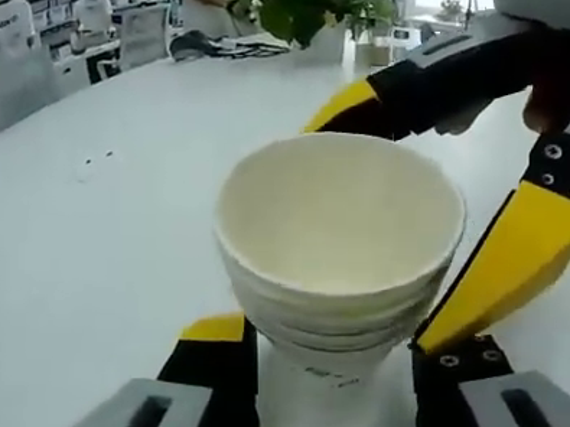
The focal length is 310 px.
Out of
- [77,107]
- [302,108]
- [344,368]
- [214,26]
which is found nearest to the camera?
[344,368]

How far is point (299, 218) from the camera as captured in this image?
0.336 ft

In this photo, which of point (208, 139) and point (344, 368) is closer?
point (344, 368)

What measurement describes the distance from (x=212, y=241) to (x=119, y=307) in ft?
0.301

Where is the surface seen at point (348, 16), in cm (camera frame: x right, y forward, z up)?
(14.2, 61.9, 47.6)

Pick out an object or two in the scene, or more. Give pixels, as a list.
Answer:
- table (51, 257)

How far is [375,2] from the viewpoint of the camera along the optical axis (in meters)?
0.558

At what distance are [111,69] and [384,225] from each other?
8.034 ft

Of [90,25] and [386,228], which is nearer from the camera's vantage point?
[386,228]

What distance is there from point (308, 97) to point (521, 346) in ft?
1.509

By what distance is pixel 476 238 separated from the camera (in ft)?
0.686

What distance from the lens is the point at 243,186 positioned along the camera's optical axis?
0.095m

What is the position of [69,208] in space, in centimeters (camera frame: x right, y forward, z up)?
(-24.0, 27.8, -0.5)

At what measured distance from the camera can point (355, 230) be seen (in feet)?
0.337

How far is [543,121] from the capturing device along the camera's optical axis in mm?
103

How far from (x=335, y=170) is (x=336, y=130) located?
2.8cm

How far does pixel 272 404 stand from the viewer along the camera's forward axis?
0.137m

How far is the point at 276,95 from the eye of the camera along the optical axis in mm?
498
